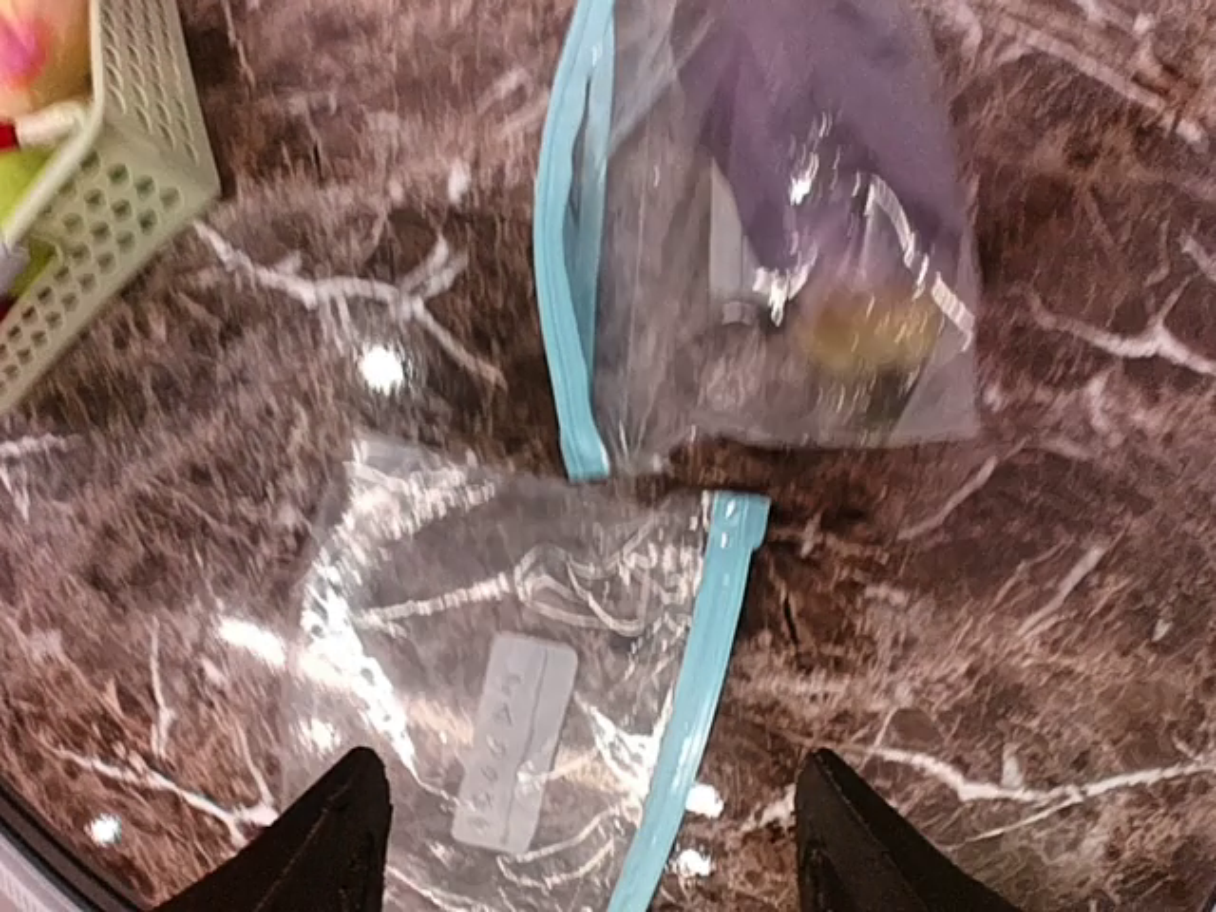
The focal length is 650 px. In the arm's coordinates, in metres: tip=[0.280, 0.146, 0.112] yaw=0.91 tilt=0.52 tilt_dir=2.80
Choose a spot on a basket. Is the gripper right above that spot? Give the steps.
Basket: pixel (128, 181)
Where the gripper would land: (652, 637)
Gap right in the image ~ -0.189 m
Gap up in the image ~ 0.161 m
Image right, in the arm's axes = (cos(yaw), sin(yaw)) = (cos(0.91), sin(0.91)) = (0.614, 0.790)
Image up, in the arm's axes = (-sin(yaw), cos(yaw)) = (-0.790, 0.614)
Move = gap right * image right + gap up * image up = -0.189 * (0.614, 0.790) + 0.161 * (-0.790, 0.614) = (-0.243, -0.050) m
Target = tip + move = (0.280, 0.146) + (-0.243, -0.050) = (0.037, 0.096) m
Distance to move = sqrt((-0.243)**2 + (-0.050)**2) = 0.248 m
Lined up (within 0.02 m)? 0.248 >= 0.02, so no
